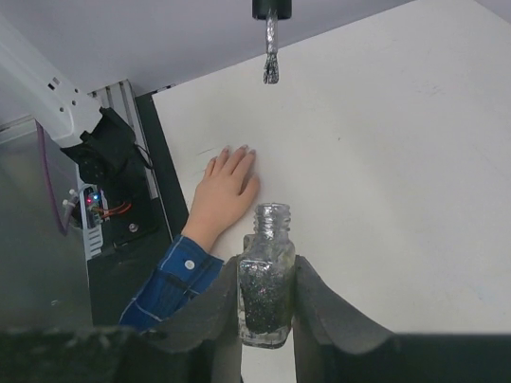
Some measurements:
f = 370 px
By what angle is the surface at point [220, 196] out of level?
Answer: ~11 deg.
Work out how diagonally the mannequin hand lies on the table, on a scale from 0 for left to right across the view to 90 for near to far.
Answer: ~79 deg.
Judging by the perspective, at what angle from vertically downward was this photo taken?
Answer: ~38 deg.
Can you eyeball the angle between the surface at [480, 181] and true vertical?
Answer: ~90 deg.
